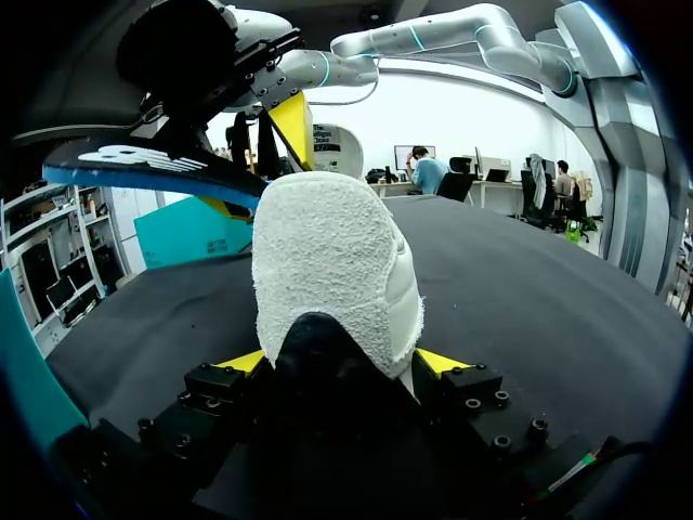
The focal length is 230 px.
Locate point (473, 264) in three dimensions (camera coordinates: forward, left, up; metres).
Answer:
(0.255, -0.162, 0.001)

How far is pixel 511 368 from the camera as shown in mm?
107

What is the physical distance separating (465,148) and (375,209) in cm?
370.4

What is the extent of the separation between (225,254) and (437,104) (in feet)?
11.716

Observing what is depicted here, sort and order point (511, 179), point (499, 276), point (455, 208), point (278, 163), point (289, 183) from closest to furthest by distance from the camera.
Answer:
point (289, 183)
point (499, 276)
point (455, 208)
point (278, 163)
point (511, 179)

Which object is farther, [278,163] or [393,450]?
[278,163]

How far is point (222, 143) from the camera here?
2.794m

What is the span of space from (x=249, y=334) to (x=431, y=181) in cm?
237.2

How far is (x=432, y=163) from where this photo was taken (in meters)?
2.038

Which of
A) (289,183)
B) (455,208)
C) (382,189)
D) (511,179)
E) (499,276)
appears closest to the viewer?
(289,183)

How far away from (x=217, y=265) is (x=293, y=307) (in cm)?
36.2

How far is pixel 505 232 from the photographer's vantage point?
1.210 ft

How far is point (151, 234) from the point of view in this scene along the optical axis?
0.396 meters

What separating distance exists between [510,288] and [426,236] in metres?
0.210

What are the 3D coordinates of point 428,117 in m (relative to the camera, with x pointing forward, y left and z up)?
(2.647, -1.212, 2.144)

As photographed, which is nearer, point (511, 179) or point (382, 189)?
point (382, 189)

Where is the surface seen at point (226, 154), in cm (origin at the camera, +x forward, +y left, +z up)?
(285.1, 178.6, 169.1)

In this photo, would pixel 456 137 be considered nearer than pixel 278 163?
No

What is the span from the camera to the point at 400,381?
0.089 metres

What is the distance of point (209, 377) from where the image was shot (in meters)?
0.064

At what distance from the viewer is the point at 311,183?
2.99 inches

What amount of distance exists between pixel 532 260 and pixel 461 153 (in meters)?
3.433

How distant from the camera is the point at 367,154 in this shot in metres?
2.884
